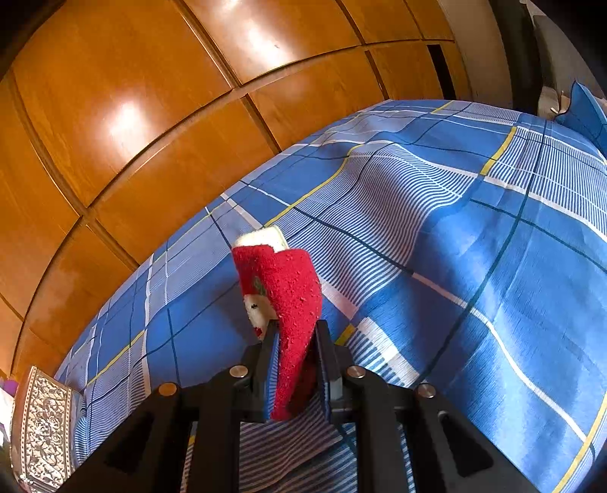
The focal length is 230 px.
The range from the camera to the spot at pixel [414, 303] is 110 mm.
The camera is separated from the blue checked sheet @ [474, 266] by 99 mm.
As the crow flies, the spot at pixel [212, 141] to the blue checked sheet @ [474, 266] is 450 mm.
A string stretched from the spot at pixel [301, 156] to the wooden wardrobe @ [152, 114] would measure 294 mm.
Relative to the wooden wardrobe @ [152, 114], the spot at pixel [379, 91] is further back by 190 mm.
